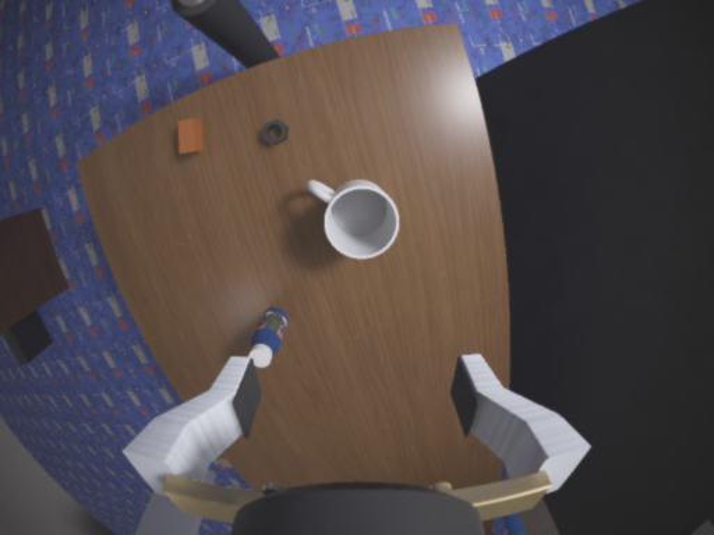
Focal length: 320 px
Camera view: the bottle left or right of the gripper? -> left
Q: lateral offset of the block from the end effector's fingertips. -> 231 mm left
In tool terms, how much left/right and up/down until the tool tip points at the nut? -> 119 mm left, then 103 mm up
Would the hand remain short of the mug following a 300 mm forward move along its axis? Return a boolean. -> true
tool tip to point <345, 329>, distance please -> 410 mm
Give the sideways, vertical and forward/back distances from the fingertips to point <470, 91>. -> 170 mm right, then 170 mm up, then 371 mm forward
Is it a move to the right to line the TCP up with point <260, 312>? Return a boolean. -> false
